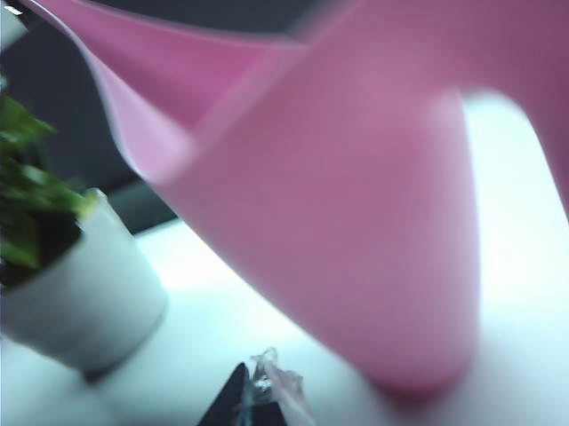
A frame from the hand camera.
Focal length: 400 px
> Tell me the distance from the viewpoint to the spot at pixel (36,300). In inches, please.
Close to 13.0 inches.
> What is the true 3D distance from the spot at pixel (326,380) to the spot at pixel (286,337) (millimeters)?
Approximately 55 millimeters.
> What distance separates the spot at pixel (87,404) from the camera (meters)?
The spot at pixel (87,404) sits about 0.369 meters away.
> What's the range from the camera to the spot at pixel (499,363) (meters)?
Somewhere near 0.212 meters.
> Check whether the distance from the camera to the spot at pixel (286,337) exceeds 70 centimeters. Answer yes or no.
No
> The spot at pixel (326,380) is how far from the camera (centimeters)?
I'd say 25.8 centimeters.
